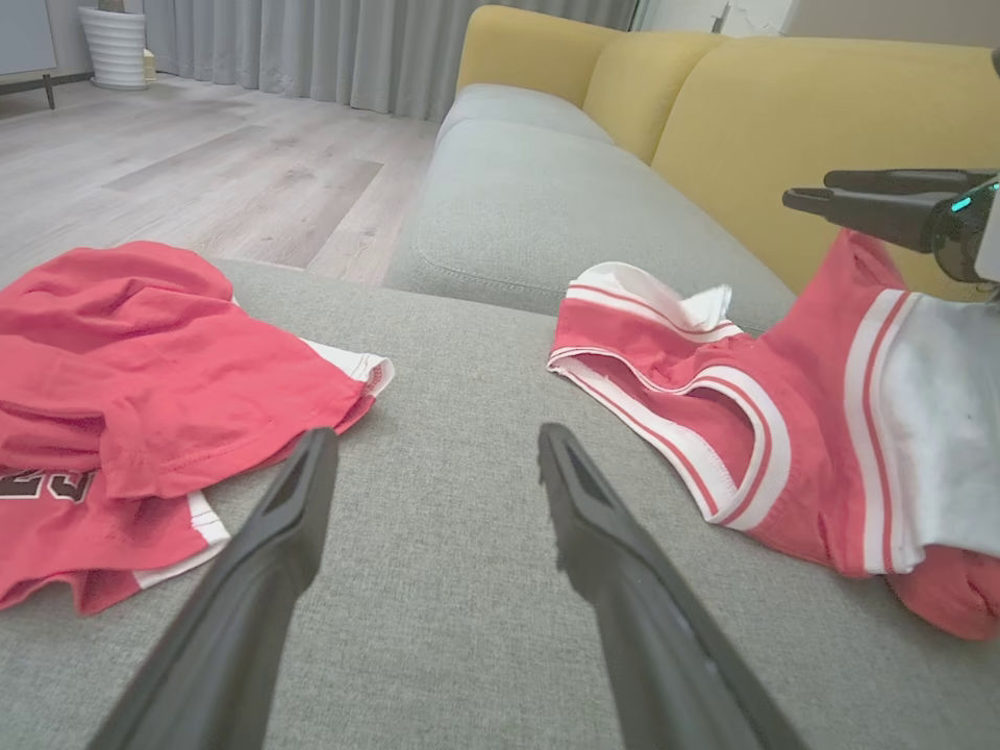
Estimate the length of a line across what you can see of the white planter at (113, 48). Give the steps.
Physical size ≈ 27.4 cm
Edge pixels: (90, 49), (144, 47)
Size in pixels = √((144 − 90)² + (49 − 47)²) = 54 px
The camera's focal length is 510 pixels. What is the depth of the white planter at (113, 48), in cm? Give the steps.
Distance = focal length × physical size ÷ size in pixels = 510 × 27.4 ÷ 54 = 258.8 cm
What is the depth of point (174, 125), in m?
2.238
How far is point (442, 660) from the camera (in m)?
0.182
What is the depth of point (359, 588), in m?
0.198
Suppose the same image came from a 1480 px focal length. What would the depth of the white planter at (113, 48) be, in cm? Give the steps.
Distance = focal length × physical size ÷ size in pixels = 1480 × 27.4 ÷ 54 = 751.0 cm
